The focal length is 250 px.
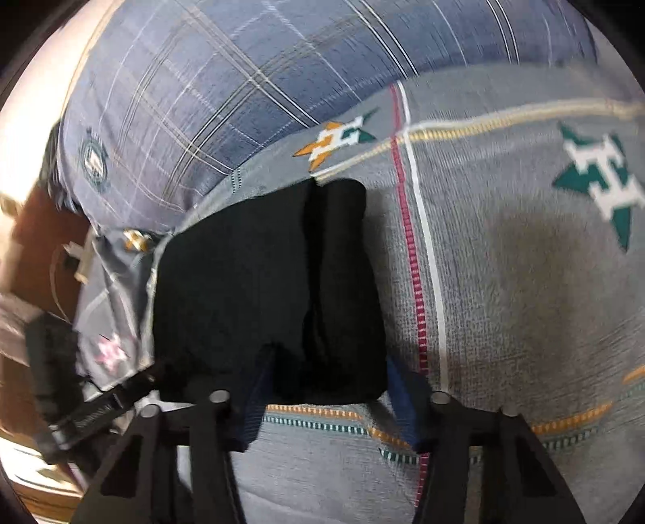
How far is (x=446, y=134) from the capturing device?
0.142 m

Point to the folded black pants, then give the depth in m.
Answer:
[266,290], 0.134 m

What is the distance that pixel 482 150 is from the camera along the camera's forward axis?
122 mm

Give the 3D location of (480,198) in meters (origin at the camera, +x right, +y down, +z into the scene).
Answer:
(0.088, -0.049, 0.117)

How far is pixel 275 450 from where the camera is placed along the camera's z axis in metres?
0.141

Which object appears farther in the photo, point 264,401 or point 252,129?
point 252,129

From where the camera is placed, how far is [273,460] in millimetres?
139

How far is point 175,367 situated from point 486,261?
0.227m

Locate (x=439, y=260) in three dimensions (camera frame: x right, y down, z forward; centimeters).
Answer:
(6.0, -1.2, 12.3)

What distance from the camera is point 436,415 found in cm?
6.9

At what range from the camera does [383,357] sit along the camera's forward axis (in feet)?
0.375

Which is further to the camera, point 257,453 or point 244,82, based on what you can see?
point 244,82

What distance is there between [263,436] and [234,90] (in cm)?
37.8

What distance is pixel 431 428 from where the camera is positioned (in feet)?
0.214

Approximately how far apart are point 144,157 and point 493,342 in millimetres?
522

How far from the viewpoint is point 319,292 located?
12.4 centimetres

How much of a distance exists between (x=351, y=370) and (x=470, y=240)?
91 millimetres

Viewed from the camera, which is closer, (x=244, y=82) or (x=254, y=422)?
(x=254, y=422)
